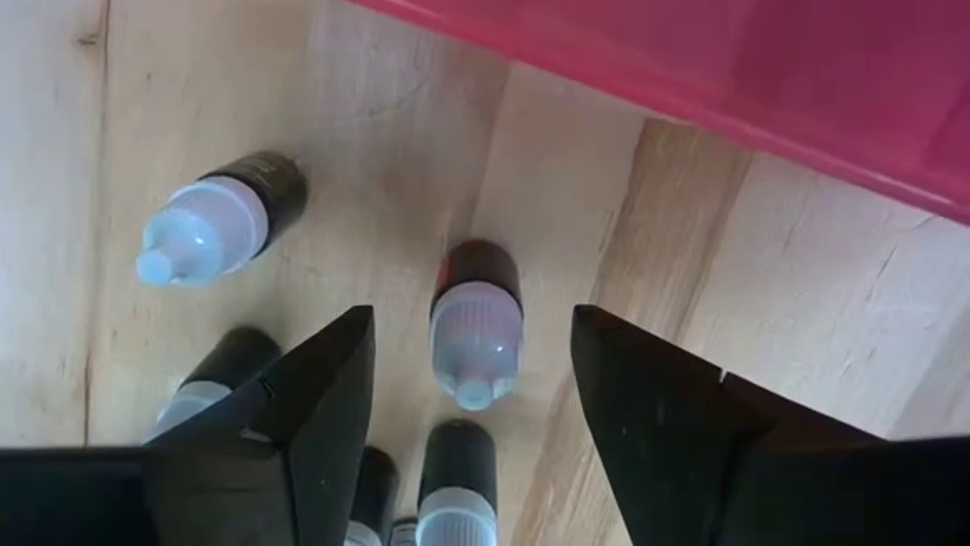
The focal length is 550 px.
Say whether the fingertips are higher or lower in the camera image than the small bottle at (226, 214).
Lower.

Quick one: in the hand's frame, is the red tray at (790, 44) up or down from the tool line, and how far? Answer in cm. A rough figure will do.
6 cm up.

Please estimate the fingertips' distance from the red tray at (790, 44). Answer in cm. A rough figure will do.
Approx. 8 cm.

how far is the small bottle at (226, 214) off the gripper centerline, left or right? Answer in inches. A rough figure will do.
2 in left.

